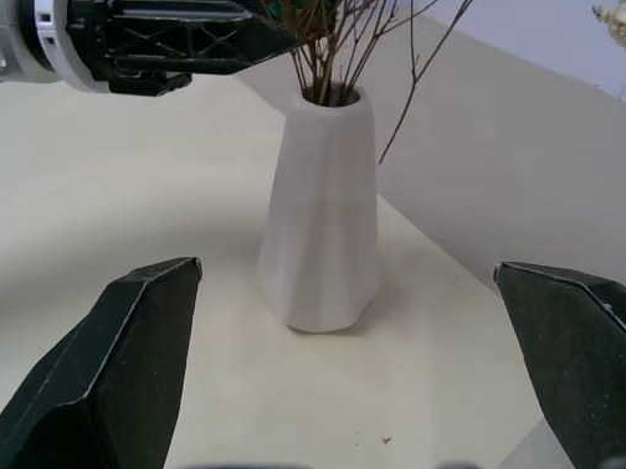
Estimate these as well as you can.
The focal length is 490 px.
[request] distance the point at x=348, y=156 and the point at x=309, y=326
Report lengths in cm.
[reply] about 11.5 cm
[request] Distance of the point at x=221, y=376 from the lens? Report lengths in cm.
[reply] about 29.6 cm
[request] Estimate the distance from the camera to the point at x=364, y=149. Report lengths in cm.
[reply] about 25.2 cm
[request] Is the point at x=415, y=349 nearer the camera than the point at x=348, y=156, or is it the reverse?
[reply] the point at x=348, y=156
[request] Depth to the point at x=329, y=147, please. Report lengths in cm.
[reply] about 23.6 cm
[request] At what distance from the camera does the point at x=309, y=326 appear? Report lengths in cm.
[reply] about 30.4 cm
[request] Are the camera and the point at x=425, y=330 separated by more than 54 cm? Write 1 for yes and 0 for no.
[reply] 0
